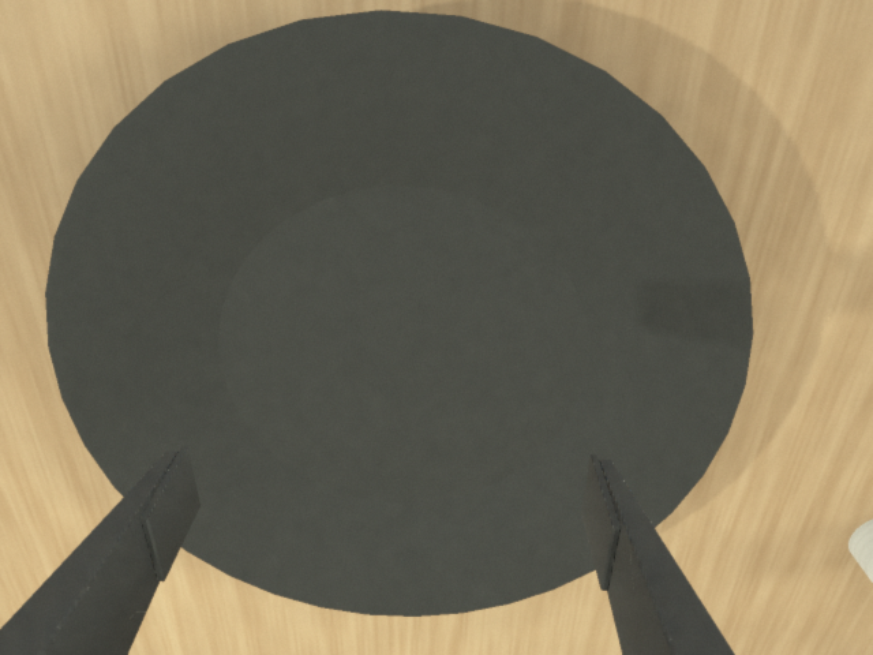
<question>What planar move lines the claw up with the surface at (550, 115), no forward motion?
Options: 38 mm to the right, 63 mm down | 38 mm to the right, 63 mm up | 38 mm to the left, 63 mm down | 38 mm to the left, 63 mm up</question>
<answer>38 mm to the right, 63 mm up</answer>
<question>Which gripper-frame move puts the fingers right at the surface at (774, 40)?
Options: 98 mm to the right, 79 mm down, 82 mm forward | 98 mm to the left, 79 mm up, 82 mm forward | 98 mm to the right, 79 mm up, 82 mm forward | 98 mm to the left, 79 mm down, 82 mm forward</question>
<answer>98 mm to the right, 79 mm up, 82 mm forward</answer>
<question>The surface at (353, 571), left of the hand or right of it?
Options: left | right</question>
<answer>left</answer>
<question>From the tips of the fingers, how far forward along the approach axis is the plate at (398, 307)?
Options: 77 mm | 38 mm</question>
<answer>77 mm</answer>
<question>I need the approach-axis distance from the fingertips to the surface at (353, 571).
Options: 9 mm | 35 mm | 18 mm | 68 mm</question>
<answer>68 mm</answer>
